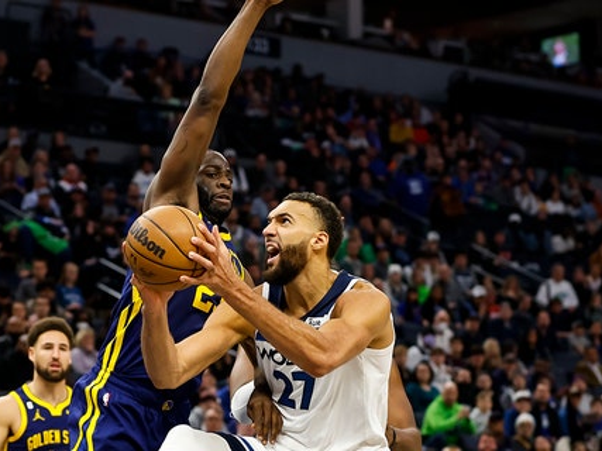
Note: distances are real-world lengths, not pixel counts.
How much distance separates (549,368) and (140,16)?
10.4 meters

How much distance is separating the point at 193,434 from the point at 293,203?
3.51 feet

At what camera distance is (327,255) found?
6.09 metres

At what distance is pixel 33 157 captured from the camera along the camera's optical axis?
18842 millimetres

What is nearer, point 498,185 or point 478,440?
point 478,440

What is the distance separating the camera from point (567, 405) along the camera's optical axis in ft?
57.1

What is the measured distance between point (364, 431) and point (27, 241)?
11.2 meters

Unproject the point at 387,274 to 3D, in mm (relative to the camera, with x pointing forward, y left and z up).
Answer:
(19487, -1168, -661)

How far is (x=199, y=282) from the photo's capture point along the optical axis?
17.2 ft

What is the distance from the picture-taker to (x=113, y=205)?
725 inches

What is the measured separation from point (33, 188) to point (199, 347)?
40.7ft

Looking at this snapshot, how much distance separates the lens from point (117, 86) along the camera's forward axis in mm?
22312

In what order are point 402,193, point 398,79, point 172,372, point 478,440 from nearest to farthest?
point 172,372, point 478,440, point 402,193, point 398,79

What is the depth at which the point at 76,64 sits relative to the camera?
22780 millimetres

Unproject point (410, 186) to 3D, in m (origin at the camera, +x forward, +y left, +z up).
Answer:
(23.49, -1.80, 0.63)

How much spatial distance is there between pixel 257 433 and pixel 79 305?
9.64 m

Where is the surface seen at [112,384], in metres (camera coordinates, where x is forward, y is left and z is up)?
(6.36, 0.84, -0.71)

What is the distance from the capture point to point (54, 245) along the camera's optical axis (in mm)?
16607

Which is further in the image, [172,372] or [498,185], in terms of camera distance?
[498,185]

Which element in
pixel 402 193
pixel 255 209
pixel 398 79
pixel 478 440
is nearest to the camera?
pixel 478 440

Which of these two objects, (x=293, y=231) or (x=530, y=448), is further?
(x=530, y=448)

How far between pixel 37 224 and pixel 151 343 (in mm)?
11449

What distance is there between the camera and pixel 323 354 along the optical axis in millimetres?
5515
